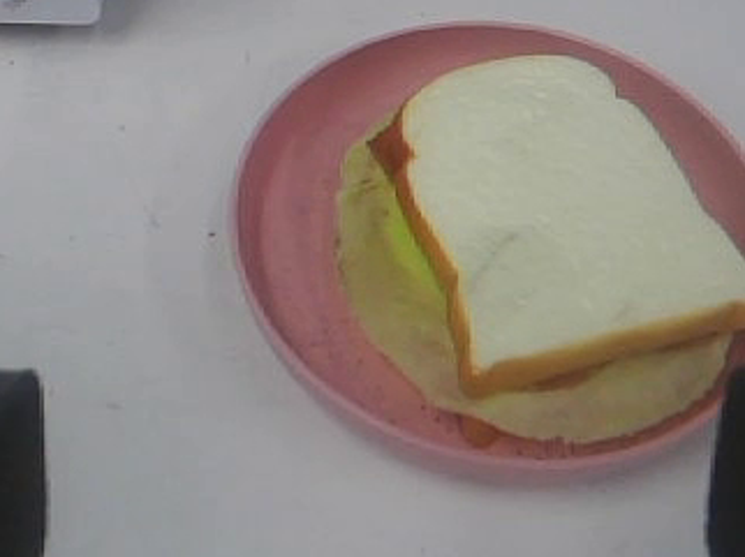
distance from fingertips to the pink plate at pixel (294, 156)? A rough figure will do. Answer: Around 14 in, I'd say.
